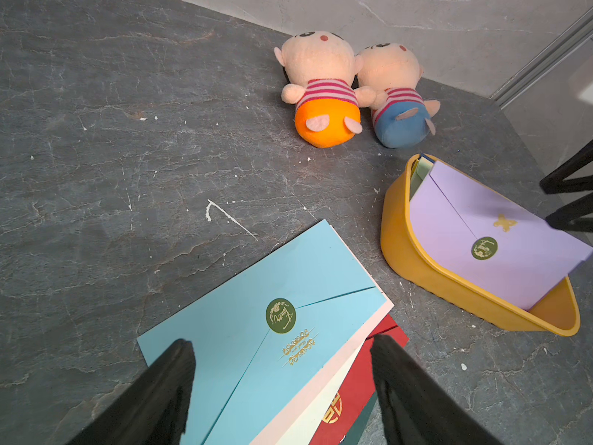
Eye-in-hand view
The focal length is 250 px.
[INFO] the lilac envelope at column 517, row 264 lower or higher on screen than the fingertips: higher
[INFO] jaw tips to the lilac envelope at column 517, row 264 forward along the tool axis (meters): 0.19
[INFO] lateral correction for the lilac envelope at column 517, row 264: right
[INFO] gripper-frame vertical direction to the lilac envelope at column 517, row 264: down
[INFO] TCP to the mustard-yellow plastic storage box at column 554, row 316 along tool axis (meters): 0.15
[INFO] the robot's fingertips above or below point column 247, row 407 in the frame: above
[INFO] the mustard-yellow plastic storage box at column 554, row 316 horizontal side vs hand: right
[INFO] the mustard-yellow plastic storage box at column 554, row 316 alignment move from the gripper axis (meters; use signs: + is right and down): (0.32, 0.15)
